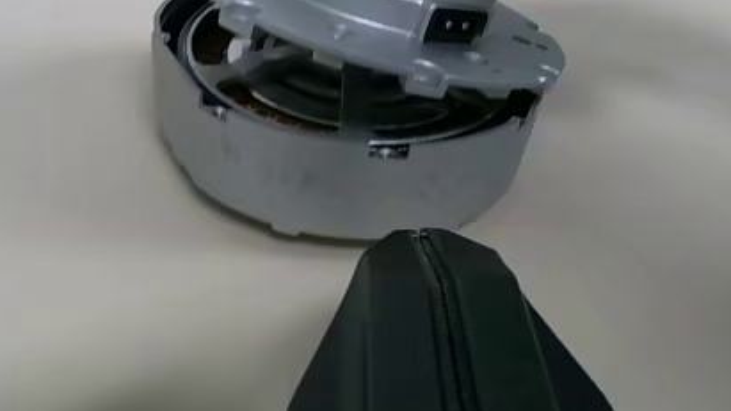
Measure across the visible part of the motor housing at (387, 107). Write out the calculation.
Physical size ≈ 8.7 cm
Endpoints: (157, 14), (519, 161)
Apparent size = √((519 − 157)² + (161 − 14)²) = 391 px
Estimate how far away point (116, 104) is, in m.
0.18
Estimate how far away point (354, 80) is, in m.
0.14
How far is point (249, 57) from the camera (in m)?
0.14
